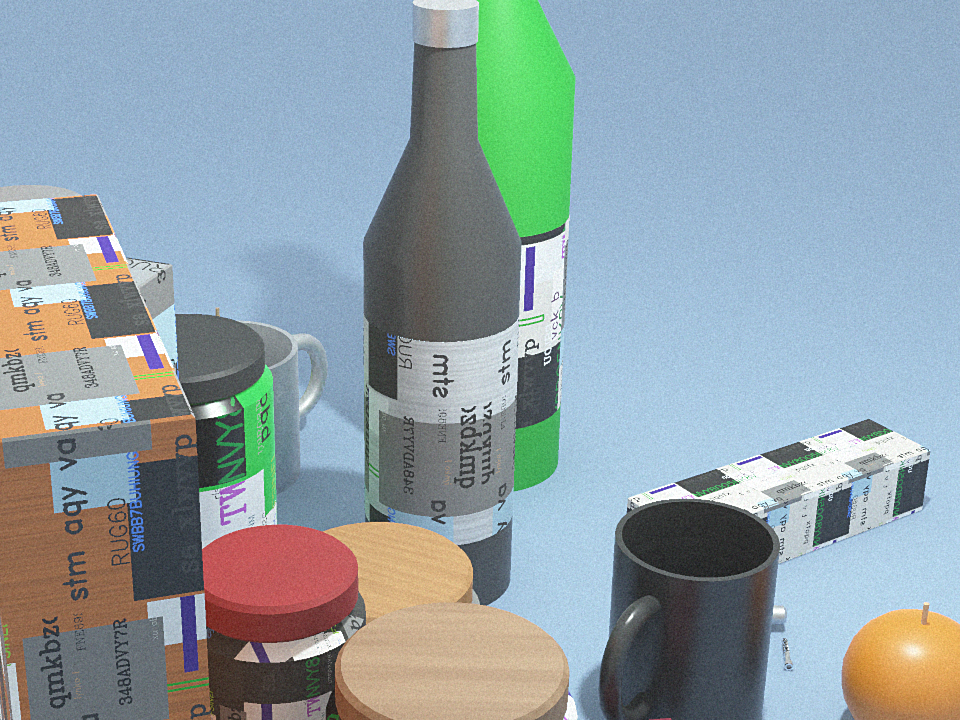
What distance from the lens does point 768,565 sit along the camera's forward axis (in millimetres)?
749

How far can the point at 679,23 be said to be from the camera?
2060mm

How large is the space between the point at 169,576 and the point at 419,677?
0.13 m

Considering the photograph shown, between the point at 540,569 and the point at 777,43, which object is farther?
the point at 777,43

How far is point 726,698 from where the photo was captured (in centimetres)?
76.4

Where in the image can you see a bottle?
(443, 316)

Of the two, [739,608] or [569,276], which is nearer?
[739,608]

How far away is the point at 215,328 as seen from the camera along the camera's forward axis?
2.852 ft

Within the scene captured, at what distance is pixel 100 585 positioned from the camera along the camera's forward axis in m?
0.47

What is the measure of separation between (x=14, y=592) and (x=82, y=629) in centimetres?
2.2

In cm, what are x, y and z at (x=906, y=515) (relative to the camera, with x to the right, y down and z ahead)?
(24.0, 8.7, 97.4)

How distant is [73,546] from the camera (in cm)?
45.8

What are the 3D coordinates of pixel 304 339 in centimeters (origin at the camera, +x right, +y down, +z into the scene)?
(-10.3, -1.2, 101.5)

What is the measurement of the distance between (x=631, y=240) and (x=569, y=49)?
61.3 centimetres

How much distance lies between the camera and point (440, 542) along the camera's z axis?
74.5 cm

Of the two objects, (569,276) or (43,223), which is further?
(569,276)

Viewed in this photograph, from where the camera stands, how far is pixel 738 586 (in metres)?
0.74

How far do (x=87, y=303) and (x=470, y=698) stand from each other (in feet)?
0.57

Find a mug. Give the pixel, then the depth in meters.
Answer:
(689, 618), 0.745 meters
